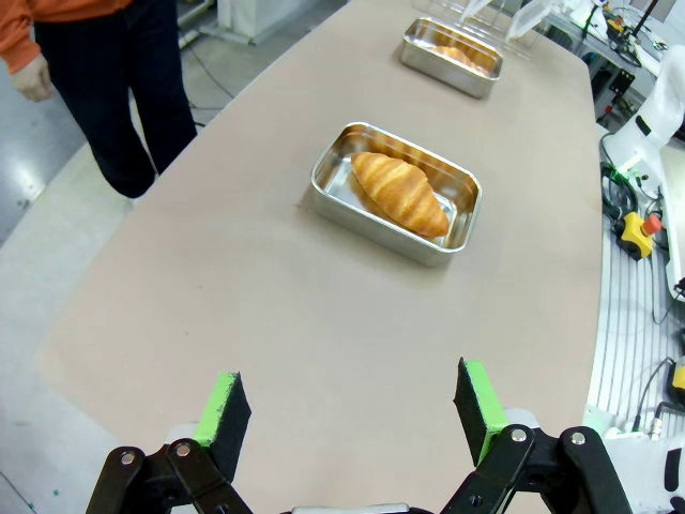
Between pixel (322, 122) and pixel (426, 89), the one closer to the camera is pixel (322, 122).
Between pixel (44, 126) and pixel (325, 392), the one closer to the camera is pixel (325, 392).
